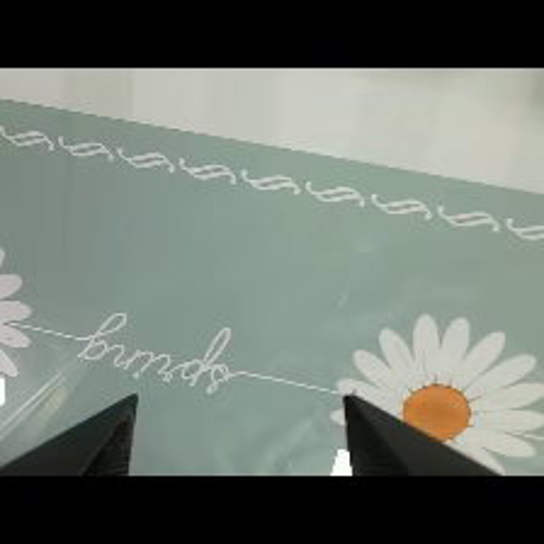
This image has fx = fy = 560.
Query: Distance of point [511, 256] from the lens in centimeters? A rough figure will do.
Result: roughly 30 cm
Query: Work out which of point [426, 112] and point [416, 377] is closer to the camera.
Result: point [426, 112]
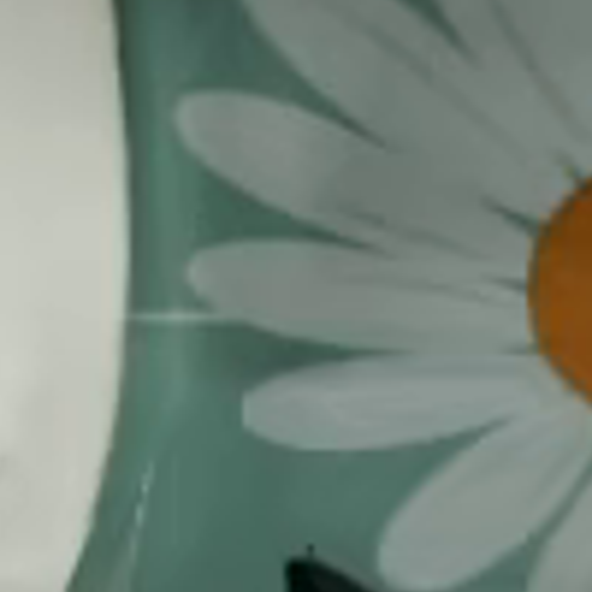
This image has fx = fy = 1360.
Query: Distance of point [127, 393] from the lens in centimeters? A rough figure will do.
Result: roughly 20 cm
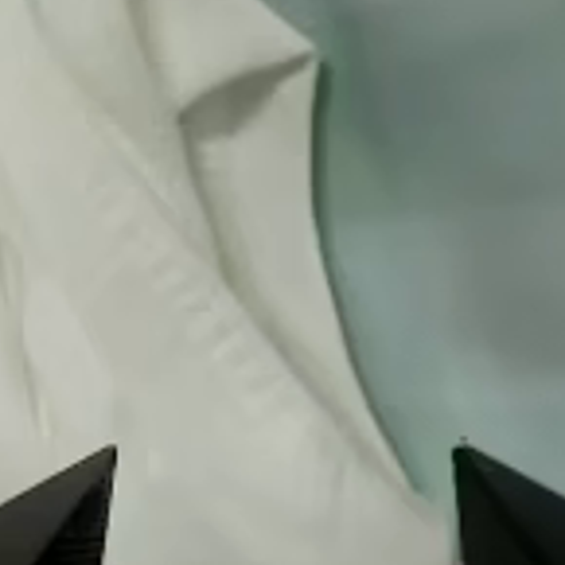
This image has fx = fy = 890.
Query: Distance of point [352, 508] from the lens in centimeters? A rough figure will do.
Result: roughly 22 cm
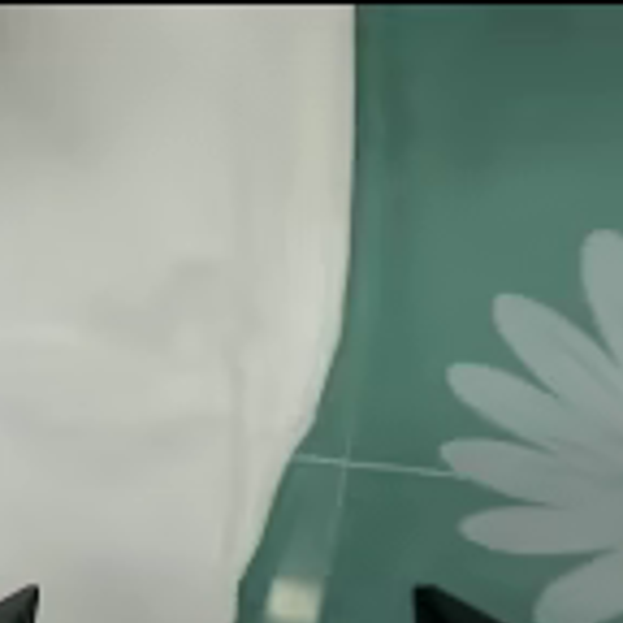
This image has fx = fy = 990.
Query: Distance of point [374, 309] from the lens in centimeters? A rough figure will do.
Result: roughly 22 cm
